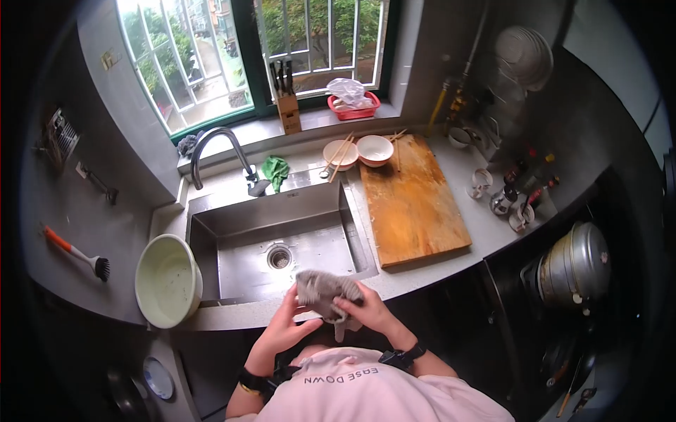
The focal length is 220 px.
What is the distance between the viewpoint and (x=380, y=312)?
1.123 feet

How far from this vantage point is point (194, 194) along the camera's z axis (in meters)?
0.756

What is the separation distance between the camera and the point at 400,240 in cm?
63.4

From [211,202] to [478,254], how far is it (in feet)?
3.388

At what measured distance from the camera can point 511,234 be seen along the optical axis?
687 mm

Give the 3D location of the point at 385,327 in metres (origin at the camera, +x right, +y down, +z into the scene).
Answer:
(0.065, 0.216, 0.330)

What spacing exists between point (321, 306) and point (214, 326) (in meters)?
0.451

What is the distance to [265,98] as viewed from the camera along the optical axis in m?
0.771

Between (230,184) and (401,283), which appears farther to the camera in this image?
(230,184)

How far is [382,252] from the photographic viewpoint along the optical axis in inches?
24.27

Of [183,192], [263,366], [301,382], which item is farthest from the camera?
[183,192]

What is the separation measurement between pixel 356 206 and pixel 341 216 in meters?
0.214

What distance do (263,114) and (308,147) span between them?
245 millimetres

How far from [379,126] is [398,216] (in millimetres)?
405

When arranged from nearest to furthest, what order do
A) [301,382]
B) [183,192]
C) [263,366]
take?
[301,382] → [263,366] → [183,192]

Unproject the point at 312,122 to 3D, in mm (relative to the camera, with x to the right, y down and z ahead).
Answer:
(-190, -422, 1064)

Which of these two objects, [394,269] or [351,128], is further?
[351,128]

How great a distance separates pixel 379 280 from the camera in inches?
24.23

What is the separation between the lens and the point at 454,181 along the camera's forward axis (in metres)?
0.801

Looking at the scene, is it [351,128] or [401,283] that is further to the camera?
[351,128]

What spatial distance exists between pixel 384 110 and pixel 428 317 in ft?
4.016

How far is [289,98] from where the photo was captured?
2.097 feet

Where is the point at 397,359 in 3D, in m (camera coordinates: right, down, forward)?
(0.087, 0.275, 0.301)
